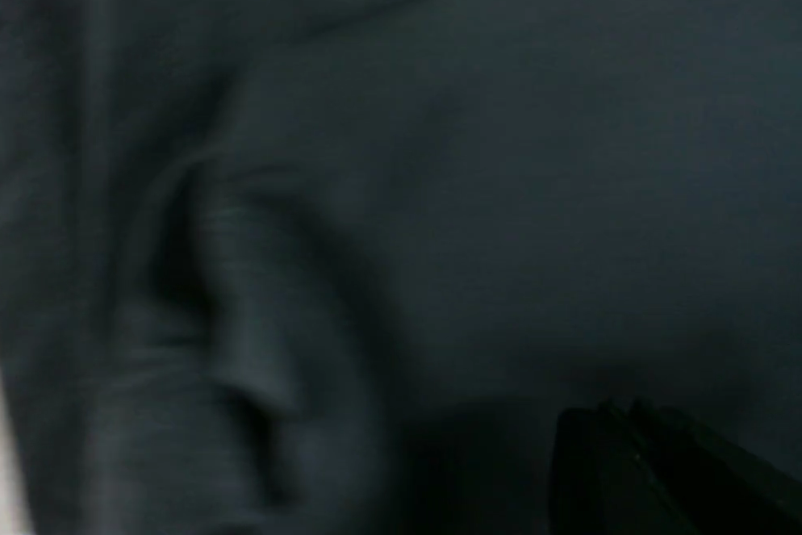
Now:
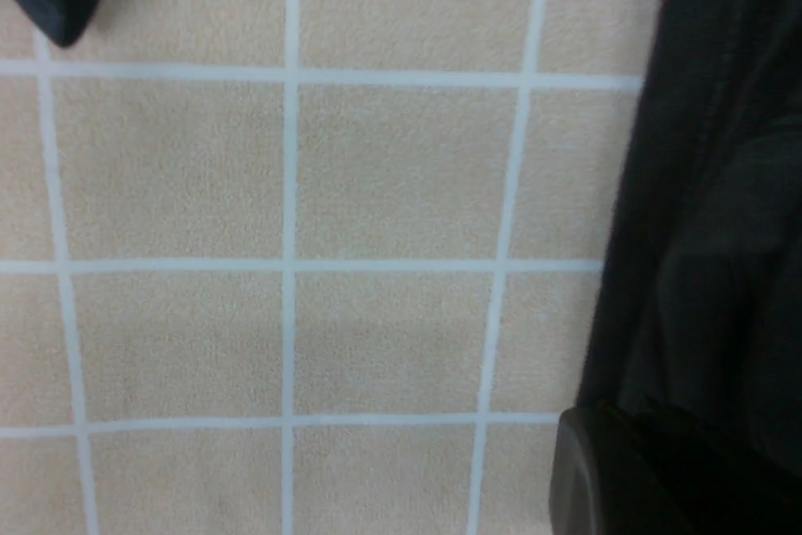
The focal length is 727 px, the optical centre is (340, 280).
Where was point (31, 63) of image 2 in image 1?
out of view
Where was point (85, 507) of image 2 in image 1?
out of view
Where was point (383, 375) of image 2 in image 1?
out of view
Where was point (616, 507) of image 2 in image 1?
on the gripper
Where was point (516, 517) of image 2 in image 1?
out of view
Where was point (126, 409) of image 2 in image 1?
out of view
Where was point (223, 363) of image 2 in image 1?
out of view
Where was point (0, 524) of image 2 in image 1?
out of view
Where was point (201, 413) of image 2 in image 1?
out of view
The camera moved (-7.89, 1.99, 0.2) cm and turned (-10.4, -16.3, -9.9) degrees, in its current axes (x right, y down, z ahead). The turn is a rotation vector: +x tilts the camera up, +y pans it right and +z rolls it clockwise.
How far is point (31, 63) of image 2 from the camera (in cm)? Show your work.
Match in image 1: out of view, so can't triangulate
Depth ≈ 13.7 cm
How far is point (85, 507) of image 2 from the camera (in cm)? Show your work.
Match in image 1: out of view, so can't triangulate
Depth ≈ 17.5 cm
